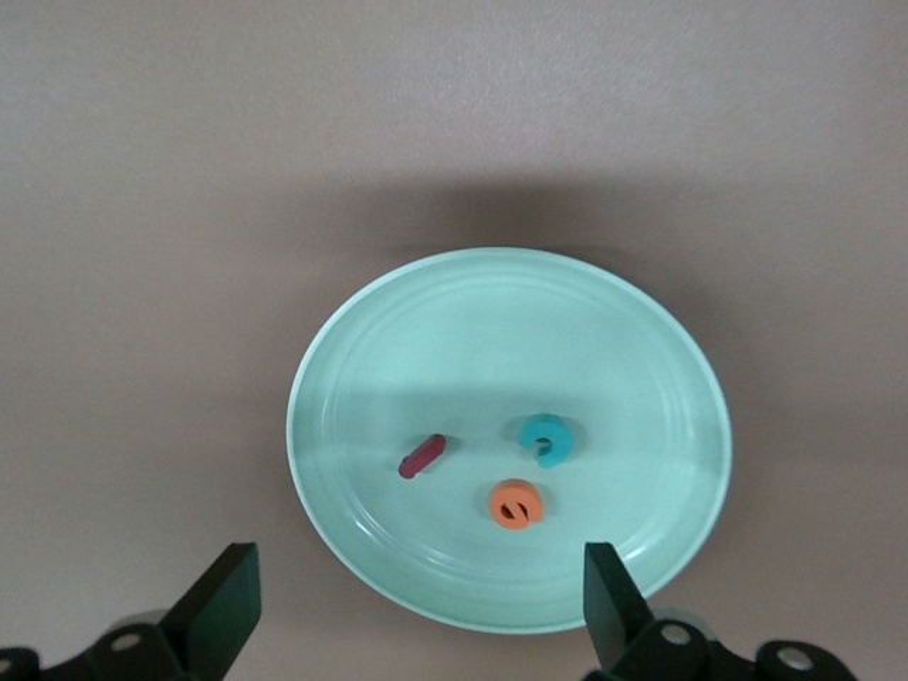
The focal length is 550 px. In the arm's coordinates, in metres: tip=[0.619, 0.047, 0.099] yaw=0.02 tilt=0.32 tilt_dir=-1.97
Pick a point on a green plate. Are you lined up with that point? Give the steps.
Green plate: pixel (464, 344)
Going straight down, the gripper lands at: (465, 397)
Offset right in the image: about 0.000 m
Offset up in the image: about 0.027 m
Image right, in the arm's axes = (cos(yaw), sin(yaw)) = (cos(0.02), sin(0.02)) = (1.000, 0.020)
Image up, in the arm's axes = (-sin(yaw), cos(yaw)) = (-0.020, 1.000)
Move = offset right * image right + offset up * image up = 0.000 * (1.000, 0.020) + 0.027 * (-0.020, 1.000) = (-0.001, 0.027) m
New position = tip + move = (0.619, 0.047) + (-0.001, 0.027) = (0.618, 0.074) m
Length of the move = sqrt((-0.001)^2 + 0.027^2) = 0.027 m
Lined up (within 0.02 m)? 0.027 >= 0.02, so no
